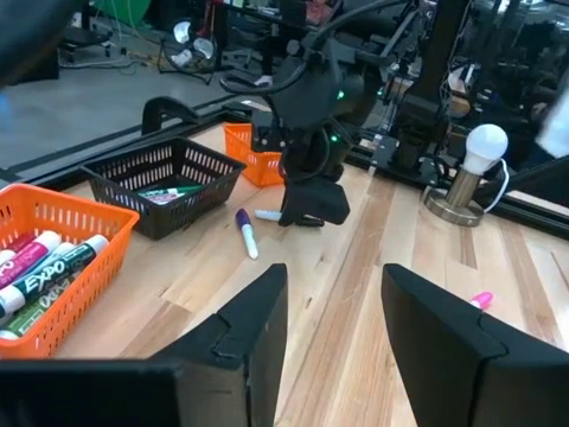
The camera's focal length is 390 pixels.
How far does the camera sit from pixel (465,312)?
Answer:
The camera is 7.3 cm from pixel (465,312).
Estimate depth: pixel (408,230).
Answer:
Pixel (408,230) sits about 54.6 cm away.
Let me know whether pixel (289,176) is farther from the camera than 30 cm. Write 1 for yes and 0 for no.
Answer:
1
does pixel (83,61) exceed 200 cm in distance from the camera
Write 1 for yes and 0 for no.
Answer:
1
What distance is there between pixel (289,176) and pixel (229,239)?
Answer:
Around 10.0 cm, point to point.
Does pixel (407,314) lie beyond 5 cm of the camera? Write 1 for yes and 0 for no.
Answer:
1
